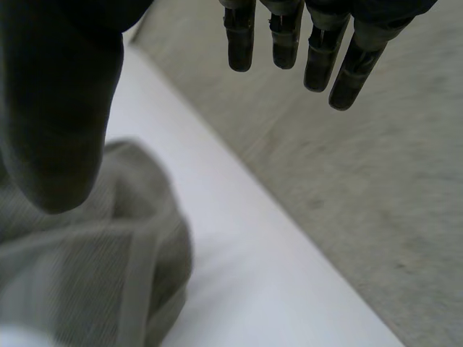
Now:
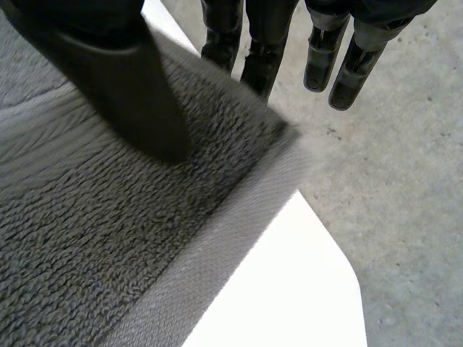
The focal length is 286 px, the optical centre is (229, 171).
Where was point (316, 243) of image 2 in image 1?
out of view
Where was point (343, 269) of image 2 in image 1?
out of view
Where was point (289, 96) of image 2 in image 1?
[356, 237]
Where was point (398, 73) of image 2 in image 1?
[451, 220]
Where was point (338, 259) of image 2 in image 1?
out of view
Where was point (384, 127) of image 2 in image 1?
[450, 264]
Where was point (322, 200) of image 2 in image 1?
[404, 328]
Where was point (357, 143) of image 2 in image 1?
[427, 277]
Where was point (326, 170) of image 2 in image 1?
[402, 300]
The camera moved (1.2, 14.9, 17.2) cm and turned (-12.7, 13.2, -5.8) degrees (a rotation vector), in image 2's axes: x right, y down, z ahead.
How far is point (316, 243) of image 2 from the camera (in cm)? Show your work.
Match in image 1: out of view, so can't triangulate
Depth by eye ≈ 43.1 cm
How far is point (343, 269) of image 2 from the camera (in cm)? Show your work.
Match in image 1: out of view, so can't triangulate
Depth by eye ≈ 46.1 cm
